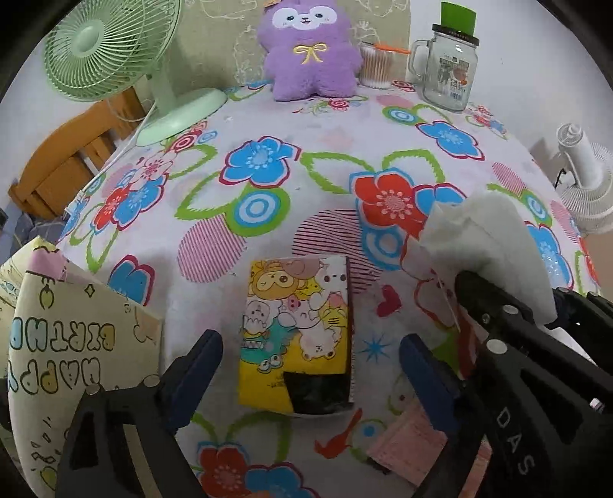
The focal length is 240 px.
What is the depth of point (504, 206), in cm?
8.6
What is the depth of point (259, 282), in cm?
11.5
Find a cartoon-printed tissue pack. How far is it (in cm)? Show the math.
Location: (297, 333)
Edges: (241, 334), (351, 336)
Apparent size = √((351 − 241)² + (336 − 334)²) = 110 px
Physical size ≈ 5.0 cm
Distance = focal length × physical size ÷ apparent size = 240 × 5.0 ÷ 110 = 10.9 cm
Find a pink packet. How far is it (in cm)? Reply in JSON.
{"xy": [410, 452], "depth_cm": 8.6}
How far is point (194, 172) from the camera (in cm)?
20.5
